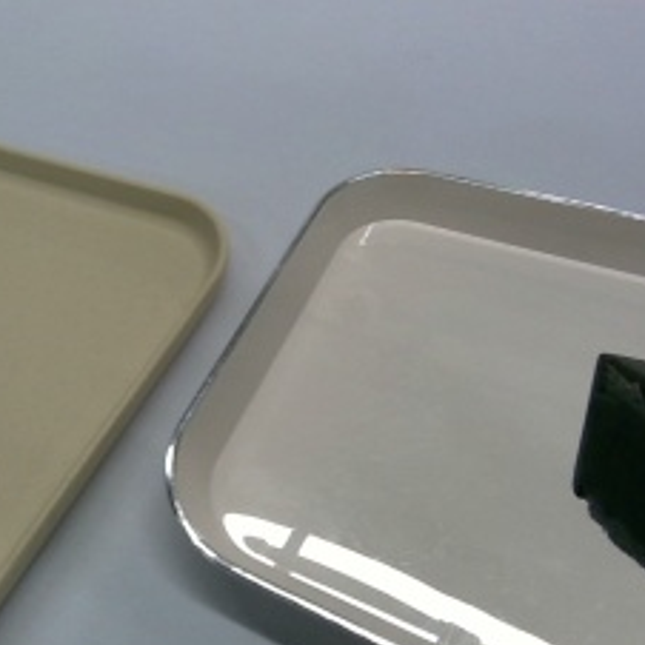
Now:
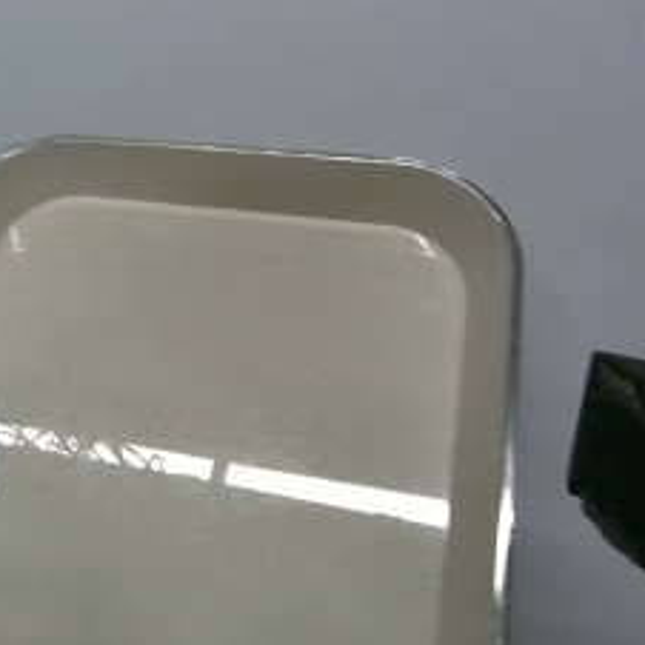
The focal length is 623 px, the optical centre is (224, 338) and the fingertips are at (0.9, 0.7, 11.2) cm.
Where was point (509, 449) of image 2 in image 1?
out of view
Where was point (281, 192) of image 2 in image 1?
[605, 246]
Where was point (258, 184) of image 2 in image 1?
[583, 235]
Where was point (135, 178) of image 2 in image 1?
[464, 213]
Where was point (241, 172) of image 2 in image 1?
[570, 223]
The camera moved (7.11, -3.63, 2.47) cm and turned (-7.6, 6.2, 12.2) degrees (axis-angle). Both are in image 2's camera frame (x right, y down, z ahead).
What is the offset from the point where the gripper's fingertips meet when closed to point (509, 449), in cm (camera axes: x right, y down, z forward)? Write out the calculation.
Same point in image 1: out of view, so can't triangulate
Depth by eye ≈ 12.6 cm
Right of the camera = (x - centre x) × depth / focal length = (509 - 224) × 12.6 / 623 = 5.8 cm
Down from the camera = (y - centre y) × depth / focal length = (449 - 338) × 12.6 / 623 = 2.2 cm
From the fingertips = (right, down, depth) - fingertips = (5.8, 2.2, 12.6) - (0.9, 0.7, 11.2) = (4.9, 1.5, 1.4) cm
Between the fingers? no
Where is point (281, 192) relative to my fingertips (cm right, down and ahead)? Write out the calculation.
Same point in image 1: (605, 246)
Lens distortion: small
Corrected for the turn = (605, 246) rotated by (7.6, -6.2, -12.2) degrees = (494, 97)
Shift in x = 494 - 281 = 213 px
Pixels from centre = 494 - 224 = 270 px
Depth = (focal length × move right - pixels from centre × move ahead) / shift = (623 × 7.11 - 270 × 2.47) / 213 = (4429.53 - 666.9) / 213 = 3762.63 / 213 = 17.7 cm
Right of the camera = (x - centre x) × depth / focal length = (281 - 224) × 17.7 / 623 = 1.6 cm
Down from the camera = (y - centre y) × depth / focal length = (192 - 338) × 17.7 / 623 = -4.1 cm
From the fingertips = (right, down, depth) - fingertips = (1.6, -4.1, 17.7) - (0.9, 0.7, 11.2) = (0.7, -4.8, 6.5) cm
Between the fingers? no
